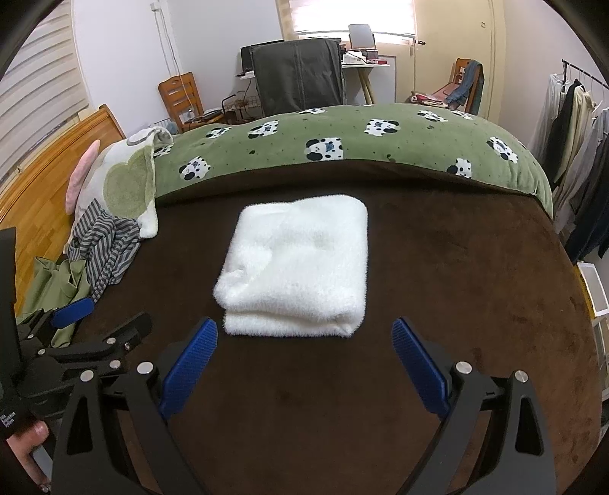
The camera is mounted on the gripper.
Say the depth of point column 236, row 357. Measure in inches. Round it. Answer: That's 14in.
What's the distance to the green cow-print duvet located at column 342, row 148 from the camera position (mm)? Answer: It's roughly 514mm from the lens.
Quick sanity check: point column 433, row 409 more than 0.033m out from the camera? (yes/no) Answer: yes
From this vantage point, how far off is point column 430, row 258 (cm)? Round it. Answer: Around 42cm.
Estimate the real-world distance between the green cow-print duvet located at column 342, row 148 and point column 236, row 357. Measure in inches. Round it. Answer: Roughly 19in.
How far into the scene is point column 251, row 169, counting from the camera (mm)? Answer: 556mm, roughly.
